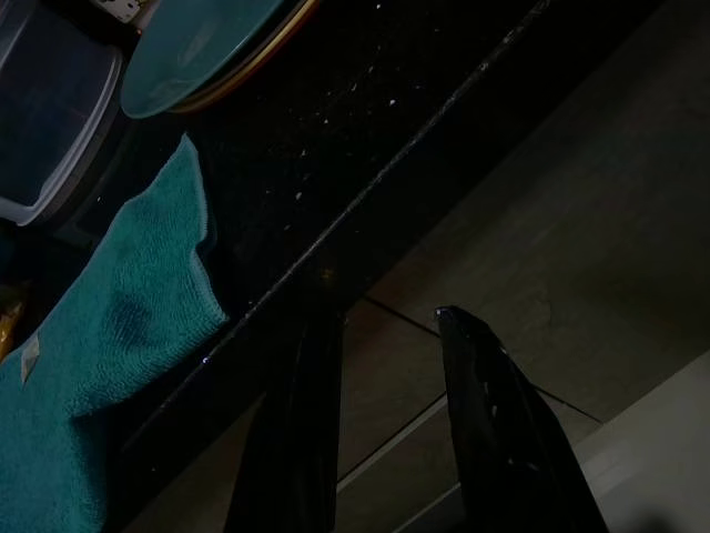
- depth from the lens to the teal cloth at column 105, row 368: 7.4 inches
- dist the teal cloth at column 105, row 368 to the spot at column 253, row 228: 3.3 inches
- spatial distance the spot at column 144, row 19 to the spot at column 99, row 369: 16.3 inches
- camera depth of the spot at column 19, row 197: 17.2 inches
